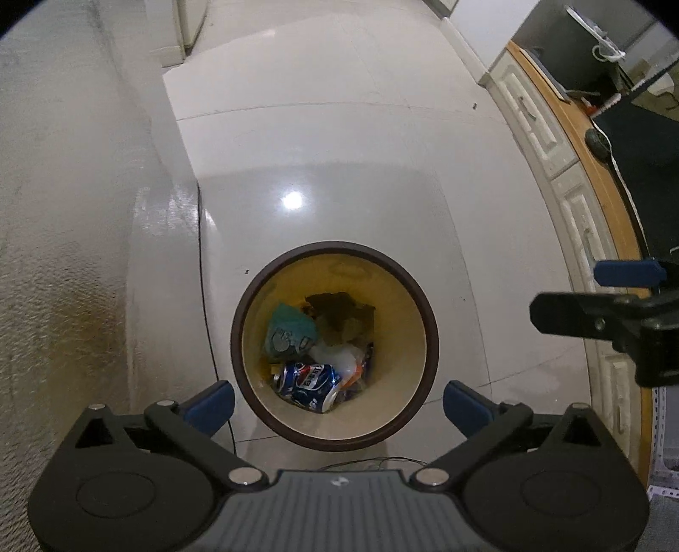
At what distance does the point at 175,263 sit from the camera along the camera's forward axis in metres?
0.390

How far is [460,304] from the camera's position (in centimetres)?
68.4

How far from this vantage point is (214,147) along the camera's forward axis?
0.645m

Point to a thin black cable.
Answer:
(203, 297)

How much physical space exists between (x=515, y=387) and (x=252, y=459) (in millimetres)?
619

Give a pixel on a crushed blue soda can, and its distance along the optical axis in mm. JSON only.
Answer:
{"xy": [310, 384], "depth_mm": 508}

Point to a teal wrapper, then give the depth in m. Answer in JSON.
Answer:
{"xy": [289, 329], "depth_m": 0.499}

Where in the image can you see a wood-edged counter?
[610, 191]

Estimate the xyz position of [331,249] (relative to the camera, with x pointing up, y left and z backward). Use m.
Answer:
(0.074, 0.009, -0.381)

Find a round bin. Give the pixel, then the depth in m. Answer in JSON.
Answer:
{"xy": [255, 297], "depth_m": 0.357}

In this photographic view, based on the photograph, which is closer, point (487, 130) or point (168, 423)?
point (168, 423)

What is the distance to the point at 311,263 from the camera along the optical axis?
0.397 metres

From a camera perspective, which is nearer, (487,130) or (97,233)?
(97,233)

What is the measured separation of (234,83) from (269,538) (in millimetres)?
984

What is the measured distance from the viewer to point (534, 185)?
2.720 feet

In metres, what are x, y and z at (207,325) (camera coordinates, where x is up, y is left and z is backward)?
(-0.029, 0.250, -0.570)

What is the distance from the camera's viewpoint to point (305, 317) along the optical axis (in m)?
0.515

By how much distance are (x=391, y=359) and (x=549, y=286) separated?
0.592 meters

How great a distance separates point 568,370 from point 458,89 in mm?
986

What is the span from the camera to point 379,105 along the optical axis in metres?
0.764

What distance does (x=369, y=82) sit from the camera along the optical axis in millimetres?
779

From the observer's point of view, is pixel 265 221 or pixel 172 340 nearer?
pixel 172 340
